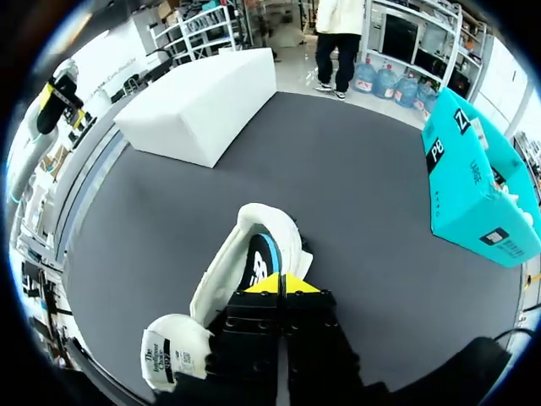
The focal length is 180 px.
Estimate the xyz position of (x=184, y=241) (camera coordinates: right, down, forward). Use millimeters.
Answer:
(-161, 54, 256)

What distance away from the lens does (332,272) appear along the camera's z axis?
0.219m

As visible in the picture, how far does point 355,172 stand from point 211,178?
257mm

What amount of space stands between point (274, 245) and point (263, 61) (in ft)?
1.302

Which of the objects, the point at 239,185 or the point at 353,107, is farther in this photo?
the point at 353,107

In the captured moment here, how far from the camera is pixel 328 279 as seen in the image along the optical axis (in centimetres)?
21.6

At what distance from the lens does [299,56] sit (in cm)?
256.6

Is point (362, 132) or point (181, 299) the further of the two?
point (362, 132)

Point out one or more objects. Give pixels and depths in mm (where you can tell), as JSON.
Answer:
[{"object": "teal shoebox", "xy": [473, 178]}, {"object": "blue insole", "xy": [260, 255], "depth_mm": 151}]

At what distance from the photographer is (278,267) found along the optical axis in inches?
5.28

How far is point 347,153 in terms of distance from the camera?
30.5 centimetres

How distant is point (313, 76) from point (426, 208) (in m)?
2.592

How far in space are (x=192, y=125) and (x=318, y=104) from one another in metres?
0.307

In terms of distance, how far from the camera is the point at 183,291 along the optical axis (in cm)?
22.0

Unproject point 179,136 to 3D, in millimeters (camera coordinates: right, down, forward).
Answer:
(-176, -122, 248)

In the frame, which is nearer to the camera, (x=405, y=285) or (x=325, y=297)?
(x=325, y=297)

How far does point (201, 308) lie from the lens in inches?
4.82

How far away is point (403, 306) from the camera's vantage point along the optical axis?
0.599 ft
